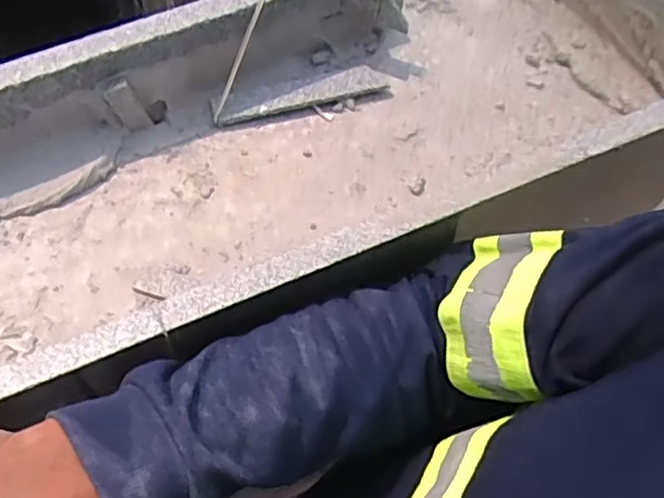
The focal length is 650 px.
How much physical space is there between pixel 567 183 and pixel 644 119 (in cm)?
6.1

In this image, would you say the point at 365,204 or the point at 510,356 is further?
the point at 365,204

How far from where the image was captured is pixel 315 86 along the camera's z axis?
1.554 ft

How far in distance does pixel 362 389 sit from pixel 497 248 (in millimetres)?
111

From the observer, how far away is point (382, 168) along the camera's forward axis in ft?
1.494

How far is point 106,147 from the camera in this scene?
44.4 centimetres

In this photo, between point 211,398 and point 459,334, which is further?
point 459,334

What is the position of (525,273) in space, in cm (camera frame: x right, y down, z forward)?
(9.5, 1.3, 33.4)

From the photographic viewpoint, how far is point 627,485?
227 millimetres

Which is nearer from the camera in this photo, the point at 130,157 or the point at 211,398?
the point at 211,398

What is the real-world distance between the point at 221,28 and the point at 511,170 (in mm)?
206

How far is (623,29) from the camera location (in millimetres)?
493

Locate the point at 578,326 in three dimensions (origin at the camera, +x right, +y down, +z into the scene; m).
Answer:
(0.106, 0.034, 0.297)

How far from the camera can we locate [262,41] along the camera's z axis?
455mm

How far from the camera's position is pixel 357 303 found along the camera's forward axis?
355 millimetres

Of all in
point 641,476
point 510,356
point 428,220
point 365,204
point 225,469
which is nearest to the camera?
point 641,476

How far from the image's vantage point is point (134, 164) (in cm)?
44.1

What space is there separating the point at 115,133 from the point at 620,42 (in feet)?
1.210

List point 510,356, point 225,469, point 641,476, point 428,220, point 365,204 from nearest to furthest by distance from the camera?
point 641,476
point 225,469
point 510,356
point 428,220
point 365,204

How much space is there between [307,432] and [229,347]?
0.187ft

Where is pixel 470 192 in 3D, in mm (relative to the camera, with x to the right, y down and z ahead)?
(75, -31, 372)

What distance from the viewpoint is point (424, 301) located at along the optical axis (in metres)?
0.354

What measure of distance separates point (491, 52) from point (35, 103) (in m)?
0.333
